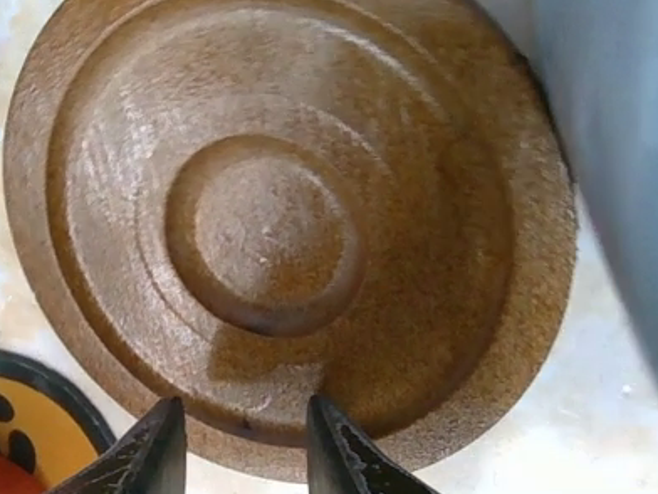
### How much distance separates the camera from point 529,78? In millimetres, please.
115

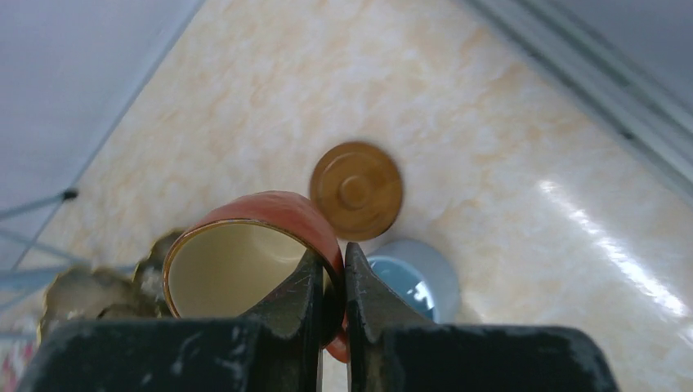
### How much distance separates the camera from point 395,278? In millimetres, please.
292

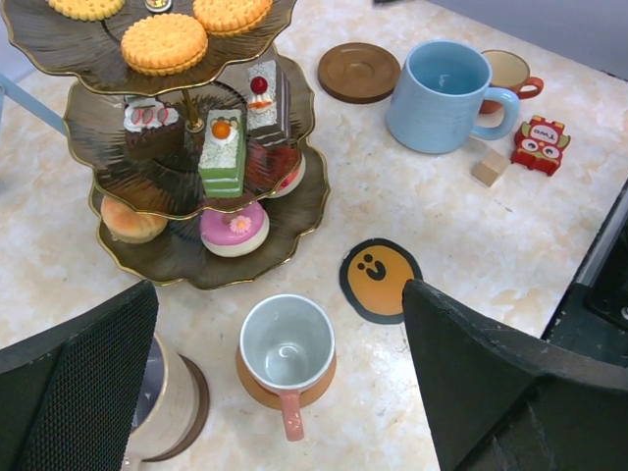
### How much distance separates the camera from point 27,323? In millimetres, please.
390

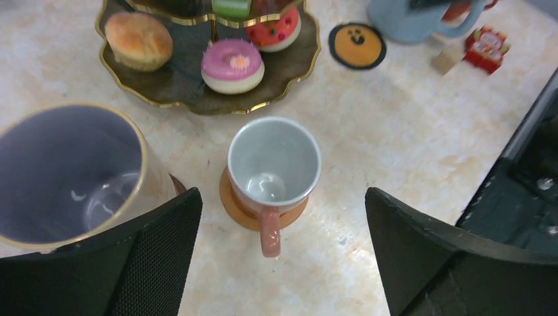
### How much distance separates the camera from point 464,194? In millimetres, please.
319

